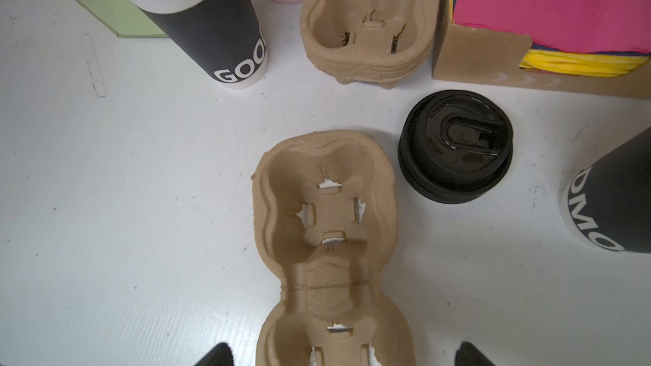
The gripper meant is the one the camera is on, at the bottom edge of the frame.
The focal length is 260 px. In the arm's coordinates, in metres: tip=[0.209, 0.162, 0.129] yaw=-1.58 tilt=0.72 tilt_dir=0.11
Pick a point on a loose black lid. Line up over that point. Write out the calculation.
Loose black lid: pixel (456, 146)
Going straight down, the gripper lands at: (352, 326)
Gap right in the image ≈ 0.081 m
Gap up in the image ≈ 0.123 m
Image right, in the arm's axes = (cos(yaw), sin(yaw)) = (cos(-1.58), sin(-1.58)) = (-0.009, -1.000)
Image up, in the arm's axes = (-sin(yaw), cos(yaw)) = (1.000, -0.009)
Move = gap right × image right + gap up × image up = 0.081 × (-0.009, -1.000) + 0.123 × (1.000, -0.009) = (0.122, -0.082) m
New position = tip + move = (0.209, 0.162) + (0.122, -0.082) = (0.331, 0.080) m
Length of the move = √(0.122² + (-0.082)²) = 0.147 m
Lined up before moving (within 0.02 m)? 0.147 ≥ 0.02, so no
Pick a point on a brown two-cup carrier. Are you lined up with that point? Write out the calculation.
Brown two-cup carrier: pixel (326, 209)
Going straight down, the gripper lands at: (352, 326)
Gap right in the image ≈ -0.025 m
Gap up in the image ≈ 0.087 m
Image right, in the arm's axes = (cos(yaw), sin(yaw)) = (cos(-1.58), sin(-1.58)) = (-0.009, -1.000)
Image up, in the arm's axes = (-sin(yaw), cos(yaw)) = (1.000, -0.009)
Move = gap right × image right + gap up × image up = -0.025 × (-0.009, -1.000) + 0.087 × (1.000, -0.009) = (0.087, 0.024) m
New position = tip + move = (0.209, 0.162) + (0.087, 0.024) = (0.296, 0.186) m
Length of the move = √(0.087² + 0.024²) = 0.090 m
Lined up (within 0.02 m)? 0.090 ≥ 0.02, so no
